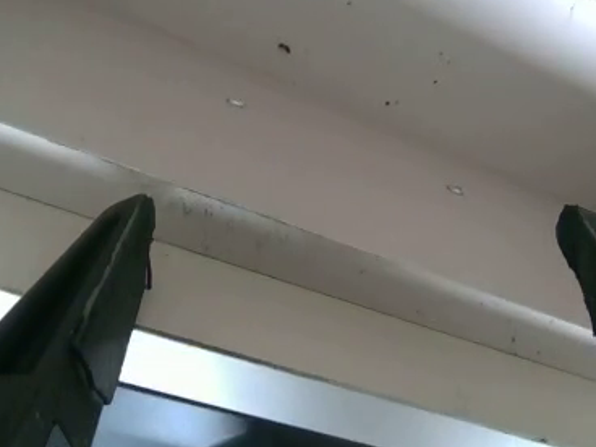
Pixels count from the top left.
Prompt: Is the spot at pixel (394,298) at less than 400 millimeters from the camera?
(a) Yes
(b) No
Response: a

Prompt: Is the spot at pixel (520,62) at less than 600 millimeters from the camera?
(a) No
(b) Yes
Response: b

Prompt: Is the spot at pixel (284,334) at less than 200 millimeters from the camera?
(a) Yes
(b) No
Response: a

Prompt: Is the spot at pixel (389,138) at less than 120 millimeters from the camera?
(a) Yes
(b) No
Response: b

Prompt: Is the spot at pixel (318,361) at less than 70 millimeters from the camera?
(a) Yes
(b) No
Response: b

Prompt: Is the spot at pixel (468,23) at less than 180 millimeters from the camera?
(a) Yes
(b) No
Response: b

